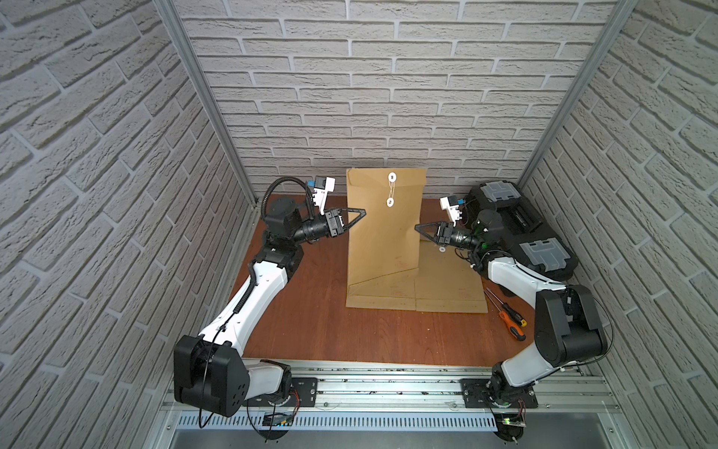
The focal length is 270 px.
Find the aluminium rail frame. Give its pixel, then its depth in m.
(343, 404), 0.742 m
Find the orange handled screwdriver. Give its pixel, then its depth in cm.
(519, 335), 84.1 cm
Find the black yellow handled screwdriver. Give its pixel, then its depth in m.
(506, 306), 0.910 m
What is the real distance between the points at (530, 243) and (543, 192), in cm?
30.6
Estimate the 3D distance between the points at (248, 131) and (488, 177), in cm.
99.2
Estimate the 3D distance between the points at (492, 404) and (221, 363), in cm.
70.5
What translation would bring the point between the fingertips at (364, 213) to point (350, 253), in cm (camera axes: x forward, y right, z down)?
1.3, -3.6, 10.1
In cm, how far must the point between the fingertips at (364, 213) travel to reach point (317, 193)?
12.6
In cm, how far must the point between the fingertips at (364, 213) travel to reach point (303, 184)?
16.3
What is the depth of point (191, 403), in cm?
41.9
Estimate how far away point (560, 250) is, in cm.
85.2
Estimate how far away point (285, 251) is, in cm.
58.2
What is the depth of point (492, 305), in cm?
92.1
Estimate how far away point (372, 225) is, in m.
0.682
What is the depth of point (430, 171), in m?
1.155
